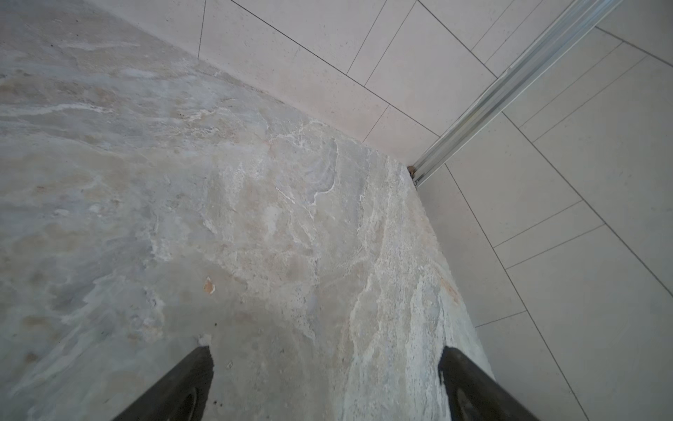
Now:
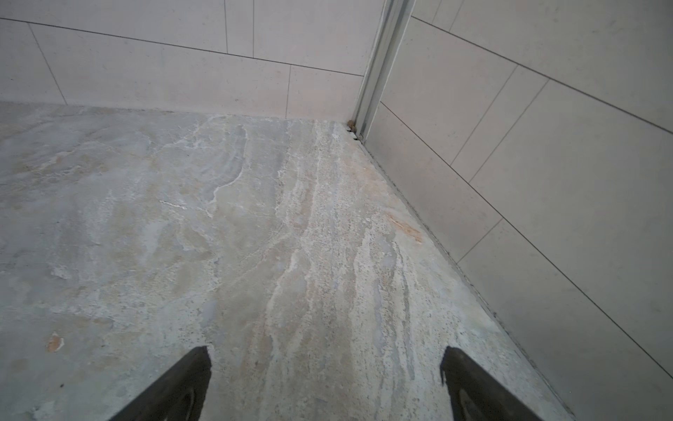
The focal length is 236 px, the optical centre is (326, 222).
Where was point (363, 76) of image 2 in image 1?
[439, 137]
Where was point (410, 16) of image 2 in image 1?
[501, 111]
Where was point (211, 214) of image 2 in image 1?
[312, 216]
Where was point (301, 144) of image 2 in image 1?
[376, 175]
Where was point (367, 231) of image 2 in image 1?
[421, 277]
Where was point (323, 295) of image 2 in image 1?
[388, 322]
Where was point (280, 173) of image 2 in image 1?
[361, 197]
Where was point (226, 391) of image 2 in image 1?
[323, 374]
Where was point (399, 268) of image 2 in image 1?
[441, 320]
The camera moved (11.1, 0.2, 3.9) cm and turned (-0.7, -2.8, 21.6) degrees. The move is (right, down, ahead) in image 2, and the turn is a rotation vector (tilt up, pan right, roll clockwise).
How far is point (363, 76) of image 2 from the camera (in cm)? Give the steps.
Match in image 1: (439, 137)
Lens distortion: small, but non-square pixels can throw off triangulation
Depth ≈ 44.1 cm
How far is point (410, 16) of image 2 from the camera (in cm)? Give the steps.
Match in image 1: (501, 111)
Lens distortion: small, but non-square pixels can throw off triangulation
Depth ≈ 36.6 cm
